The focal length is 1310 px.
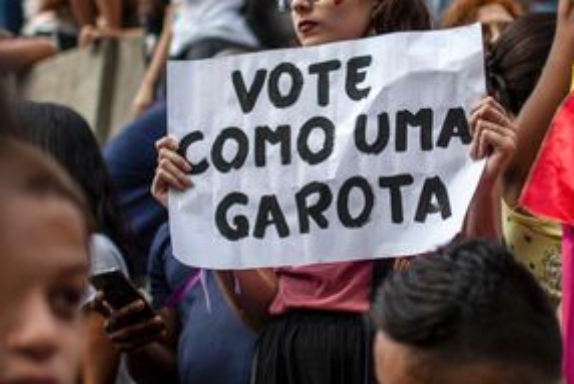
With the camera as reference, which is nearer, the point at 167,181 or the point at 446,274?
the point at 446,274

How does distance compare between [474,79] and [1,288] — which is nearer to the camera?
[1,288]

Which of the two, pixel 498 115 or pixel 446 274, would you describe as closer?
pixel 446 274

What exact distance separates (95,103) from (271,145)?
15.3 feet

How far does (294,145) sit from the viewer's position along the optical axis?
344 centimetres

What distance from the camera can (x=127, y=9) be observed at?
8.73m

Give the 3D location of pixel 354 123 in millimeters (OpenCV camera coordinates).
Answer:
(173, -176, 3374)

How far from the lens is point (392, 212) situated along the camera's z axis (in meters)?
3.29

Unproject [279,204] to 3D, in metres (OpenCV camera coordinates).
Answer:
(-0.02, 0.03, 3.40)

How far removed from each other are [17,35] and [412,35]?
6.86 metres

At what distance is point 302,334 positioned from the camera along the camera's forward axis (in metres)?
3.30

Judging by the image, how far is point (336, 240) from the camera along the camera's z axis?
330 centimetres

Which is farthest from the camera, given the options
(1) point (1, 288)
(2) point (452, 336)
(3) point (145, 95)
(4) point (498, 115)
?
(3) point (145, 95)

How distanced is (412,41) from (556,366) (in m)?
1.09

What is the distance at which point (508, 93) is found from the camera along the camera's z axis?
3.88 metres

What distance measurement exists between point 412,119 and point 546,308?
836mm

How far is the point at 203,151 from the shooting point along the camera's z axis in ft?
11.6

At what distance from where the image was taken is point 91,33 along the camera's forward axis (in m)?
8.19

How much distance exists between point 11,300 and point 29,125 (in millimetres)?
2300

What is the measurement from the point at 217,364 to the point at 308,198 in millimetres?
660

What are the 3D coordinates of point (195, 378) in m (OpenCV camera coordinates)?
(-0.26, 0.53, 3.78)

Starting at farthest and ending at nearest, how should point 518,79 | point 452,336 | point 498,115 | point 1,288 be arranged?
1. point 518,79
2. point 498,115
3. point 452,336
4. point 1,288

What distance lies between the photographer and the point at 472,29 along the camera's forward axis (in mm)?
3286
